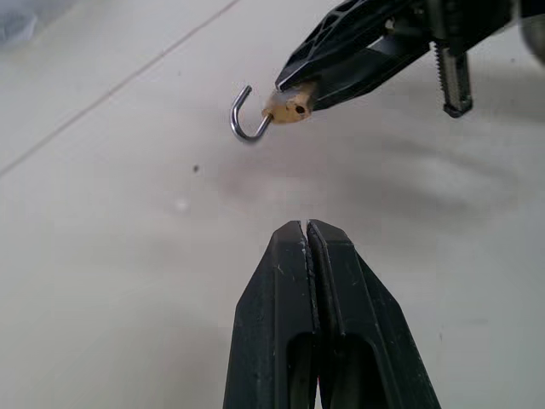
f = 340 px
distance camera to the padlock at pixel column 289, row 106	0.142 metres
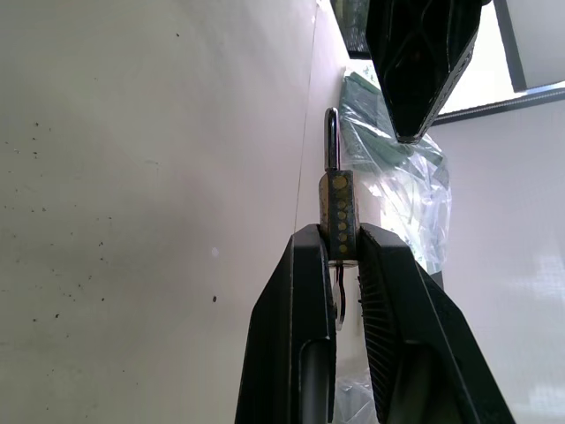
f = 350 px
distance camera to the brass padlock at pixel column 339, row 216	0.096 metres
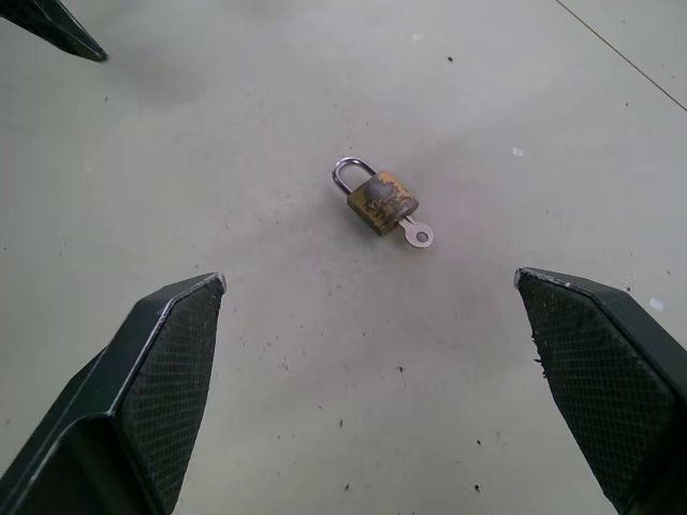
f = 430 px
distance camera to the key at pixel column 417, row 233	0.188 metres
